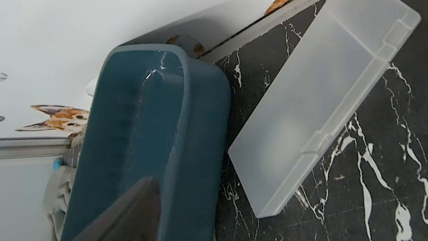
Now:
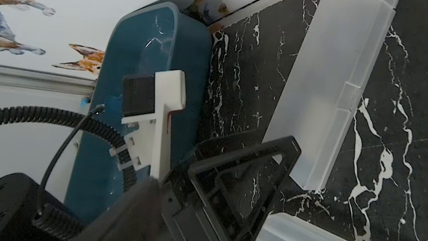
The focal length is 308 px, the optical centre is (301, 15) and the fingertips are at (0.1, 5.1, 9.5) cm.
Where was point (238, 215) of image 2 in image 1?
out of view
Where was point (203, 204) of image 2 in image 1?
out of view
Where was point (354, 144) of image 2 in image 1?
[363, 200]
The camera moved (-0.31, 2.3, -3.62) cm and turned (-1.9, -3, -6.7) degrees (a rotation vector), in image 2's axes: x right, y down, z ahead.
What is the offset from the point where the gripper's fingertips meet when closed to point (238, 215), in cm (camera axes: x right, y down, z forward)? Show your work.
In image 1: out of view, so can't triangulate
Depth by eye ≈ 19.4 cm
Right of the camera ≈ -4.0 cm
Down from the camera ≈ 11.7 cm
Offset = (right, down, depth) − fingertips = (-4.0, 11.7, 19.4) − (0.1, 5.1, 9.5) = (-4.1, 6.6, 9.9) cm
Is that point where the fingertips would close? no
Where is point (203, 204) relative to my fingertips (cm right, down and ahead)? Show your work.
In image 1: out of view, so can't triangulate
Depth by eye ≈ 18.9 cm
Right of the camera ≈ -6.0 cm
Down from the camera ≈ 10.8 cm
Offset = (right, down, depth) − fingertips = (-6.0, 10.8, 18.9) − (0.1, 5.1, 9.5) = (-6.1, 5.7, 9.4) cm
Is that point where the fingertips would close? no
